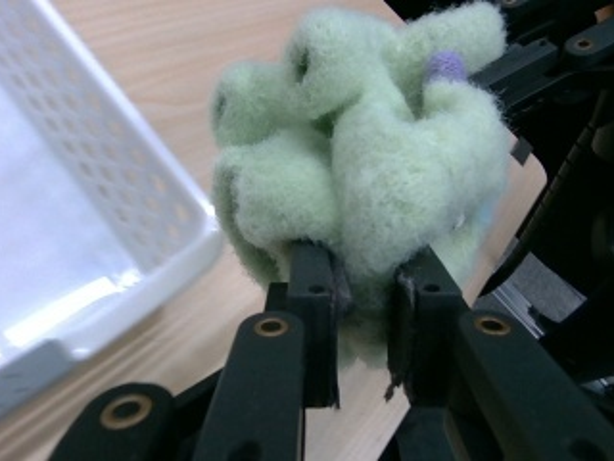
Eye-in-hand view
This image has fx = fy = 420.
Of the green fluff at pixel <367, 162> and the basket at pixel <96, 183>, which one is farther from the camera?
The basket

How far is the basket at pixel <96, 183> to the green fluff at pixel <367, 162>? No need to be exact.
7 inches

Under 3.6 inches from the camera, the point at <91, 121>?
No

